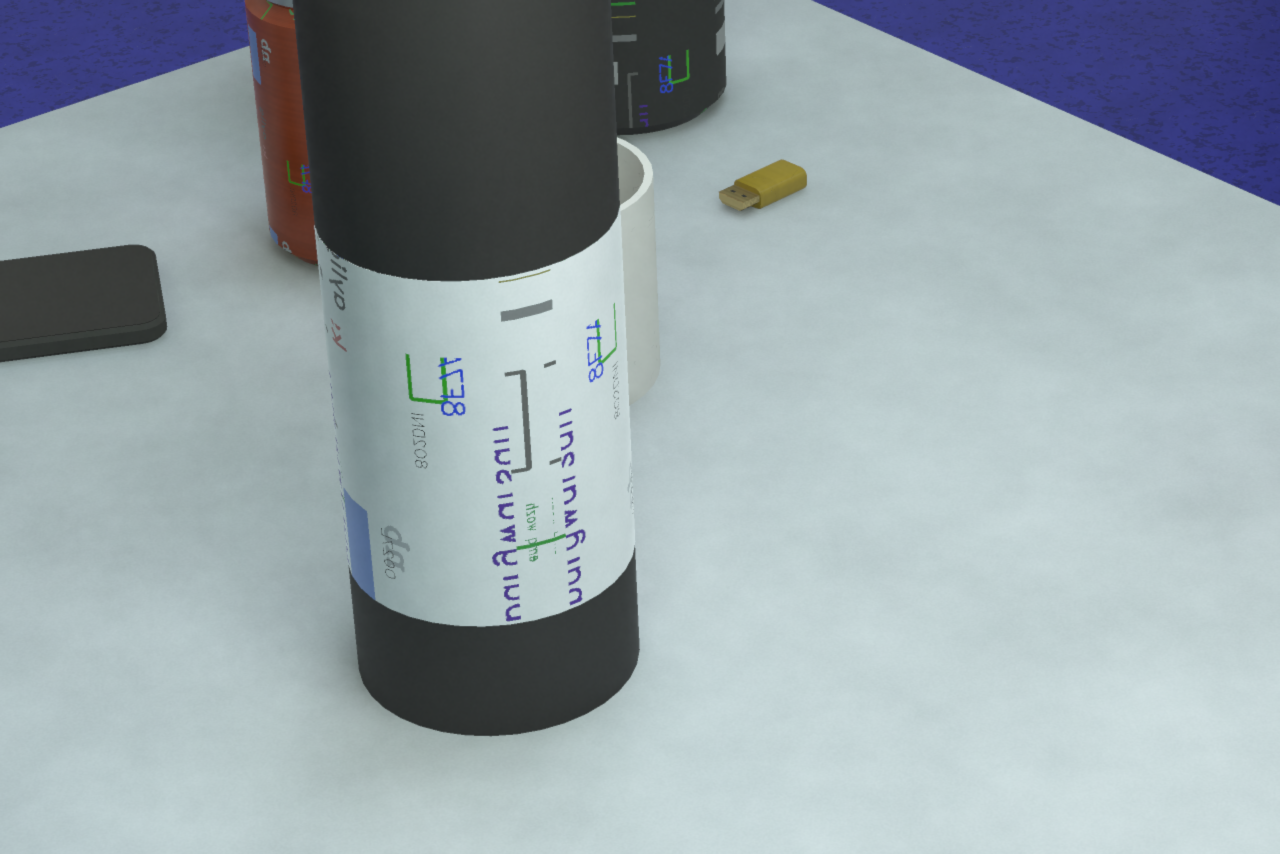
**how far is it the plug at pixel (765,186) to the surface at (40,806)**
My estimate is 437 millimeters.

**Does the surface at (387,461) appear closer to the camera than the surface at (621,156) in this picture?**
Yes

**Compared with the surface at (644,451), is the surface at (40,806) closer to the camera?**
Yes

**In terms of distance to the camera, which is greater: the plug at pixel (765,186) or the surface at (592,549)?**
The farther one is the plug at pixel (765,186).

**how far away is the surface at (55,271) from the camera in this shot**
Maybe 1218 millimeters.

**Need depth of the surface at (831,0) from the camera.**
About 3103 millimeters from the camera.

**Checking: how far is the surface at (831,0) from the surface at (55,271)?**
~1961 millimeters

